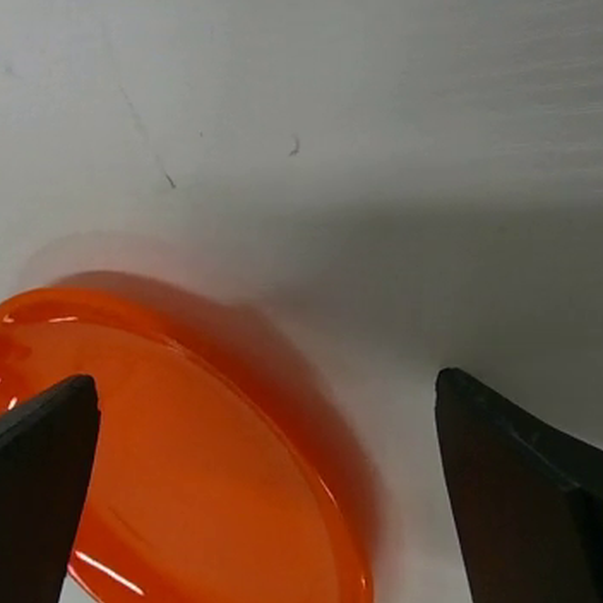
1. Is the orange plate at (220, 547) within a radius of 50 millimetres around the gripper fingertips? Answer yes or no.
No.
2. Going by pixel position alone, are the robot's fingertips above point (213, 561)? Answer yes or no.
Yes.
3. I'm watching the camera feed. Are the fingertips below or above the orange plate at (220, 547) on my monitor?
Above.
